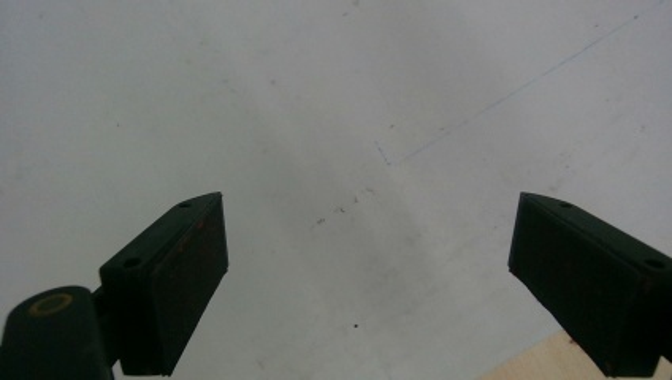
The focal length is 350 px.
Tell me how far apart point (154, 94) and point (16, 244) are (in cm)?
10.6

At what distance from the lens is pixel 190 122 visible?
0.574ft

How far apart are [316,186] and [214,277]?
94 mm

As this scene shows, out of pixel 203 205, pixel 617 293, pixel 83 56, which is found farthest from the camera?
pixel 83 56

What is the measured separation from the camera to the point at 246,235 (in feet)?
0.586

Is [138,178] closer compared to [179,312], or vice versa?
[179,312]

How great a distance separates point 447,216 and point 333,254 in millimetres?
63

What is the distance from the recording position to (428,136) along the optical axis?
17.7 cm

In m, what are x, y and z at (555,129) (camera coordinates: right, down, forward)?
(0.114, -0.031, 0.178)

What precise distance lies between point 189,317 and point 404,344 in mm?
138

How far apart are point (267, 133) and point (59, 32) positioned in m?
0.115

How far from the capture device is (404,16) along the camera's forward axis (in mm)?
174

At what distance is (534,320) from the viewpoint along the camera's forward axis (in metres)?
0.183

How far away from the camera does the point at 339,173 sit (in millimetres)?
178

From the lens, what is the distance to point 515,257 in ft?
0.316

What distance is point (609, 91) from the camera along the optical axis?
6.97 inches

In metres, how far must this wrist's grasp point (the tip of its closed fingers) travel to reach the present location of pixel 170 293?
0.062

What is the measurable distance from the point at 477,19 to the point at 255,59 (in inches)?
4.51

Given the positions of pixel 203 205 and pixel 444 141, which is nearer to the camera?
pixel 203 205

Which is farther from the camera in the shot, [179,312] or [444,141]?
[444,141]

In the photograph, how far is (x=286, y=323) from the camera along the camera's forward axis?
18.2cm

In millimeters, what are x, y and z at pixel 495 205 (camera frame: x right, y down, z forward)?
(83, 8, 179)

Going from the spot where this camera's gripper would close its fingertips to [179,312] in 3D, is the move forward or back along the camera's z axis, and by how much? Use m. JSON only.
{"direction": "back", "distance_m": 0.040}

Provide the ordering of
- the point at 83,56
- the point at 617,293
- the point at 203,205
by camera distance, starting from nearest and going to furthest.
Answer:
the point at 617,293
the point at 203,205
the point at 83,56

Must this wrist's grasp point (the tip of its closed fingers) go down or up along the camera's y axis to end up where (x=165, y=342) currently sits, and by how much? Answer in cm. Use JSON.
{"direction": "down", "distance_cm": 2.3}

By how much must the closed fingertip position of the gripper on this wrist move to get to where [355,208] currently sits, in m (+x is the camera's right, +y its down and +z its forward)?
(0.002, 0.003, 0.066)

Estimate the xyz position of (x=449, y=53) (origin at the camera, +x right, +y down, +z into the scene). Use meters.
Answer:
(0.058, -0.070, 0.175)
